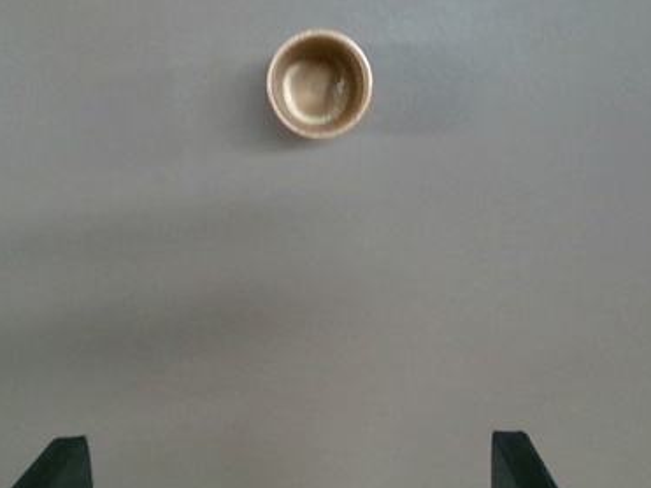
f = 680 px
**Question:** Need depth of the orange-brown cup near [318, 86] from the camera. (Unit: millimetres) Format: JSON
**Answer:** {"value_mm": 624}

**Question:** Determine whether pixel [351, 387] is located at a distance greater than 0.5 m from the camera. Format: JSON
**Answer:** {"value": true}

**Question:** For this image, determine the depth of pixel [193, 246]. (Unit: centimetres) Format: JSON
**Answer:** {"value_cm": 66.3}

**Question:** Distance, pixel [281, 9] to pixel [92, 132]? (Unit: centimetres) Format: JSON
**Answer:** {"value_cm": 21.2}

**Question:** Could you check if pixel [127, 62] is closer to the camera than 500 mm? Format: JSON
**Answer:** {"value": false}

